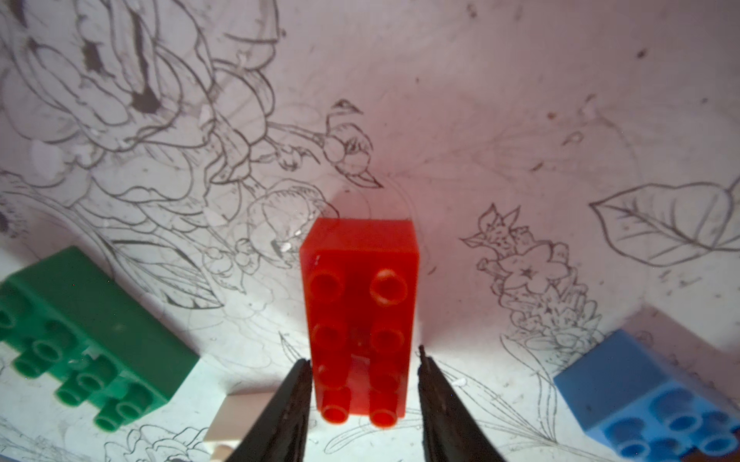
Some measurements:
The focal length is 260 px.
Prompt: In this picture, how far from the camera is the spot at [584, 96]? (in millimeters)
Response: Maybe 66 mm.

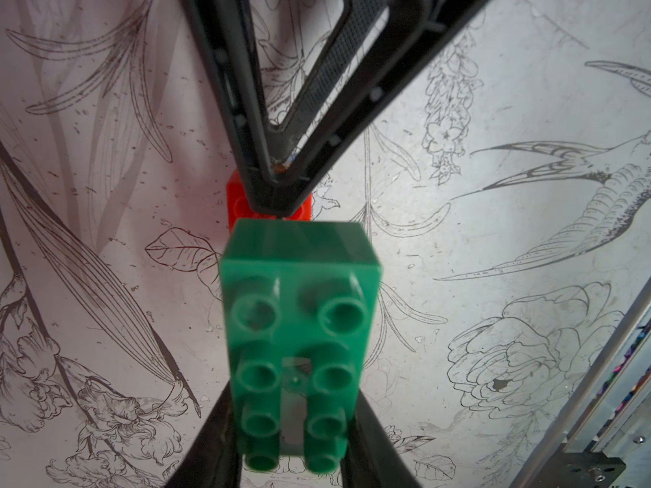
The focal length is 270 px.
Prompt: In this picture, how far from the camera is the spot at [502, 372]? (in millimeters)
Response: Maybe 253 mm.

